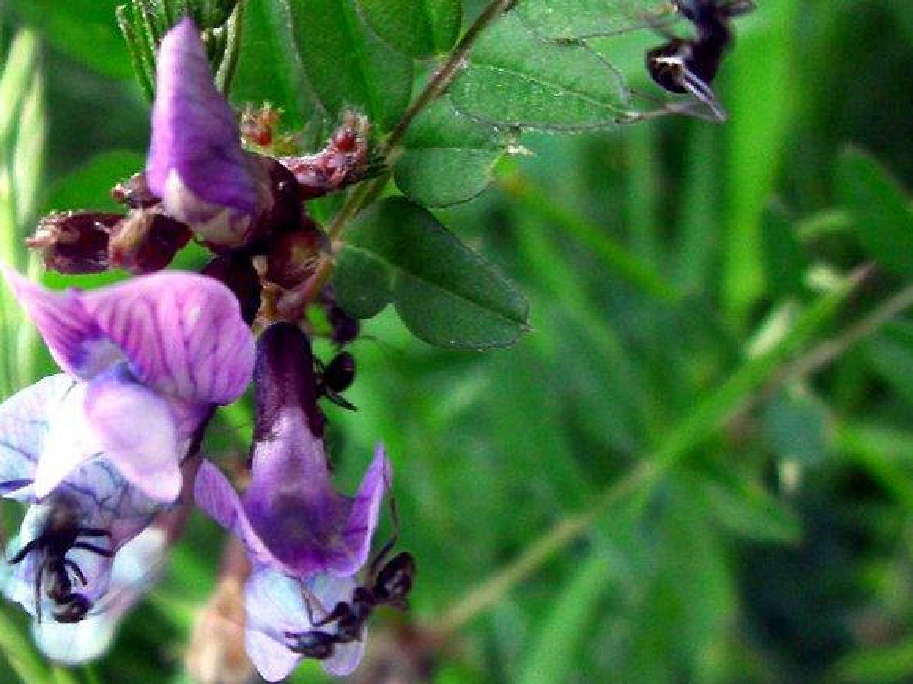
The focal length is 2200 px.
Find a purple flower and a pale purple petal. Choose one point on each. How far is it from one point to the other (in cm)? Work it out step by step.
Purple flower: at (295, 518), depth ≈ 9.0 cm
Pale purple petal: at (147, 332), depth ≈ 8.6 cm
Gap across the image ≈ 1.0 cm
Depth gap = 9.0 - 8.6 = 0.4 cm
Distance = sqrt(gap across the image^2 + depth gap^2) = sqrt(1.0^2 + 0.4^2) = 1.1 cm
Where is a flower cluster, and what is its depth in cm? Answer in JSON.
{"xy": [175, 382], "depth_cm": 8.8}
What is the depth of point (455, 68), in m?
0.099
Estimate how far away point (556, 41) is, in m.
0.095
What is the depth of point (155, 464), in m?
0.084
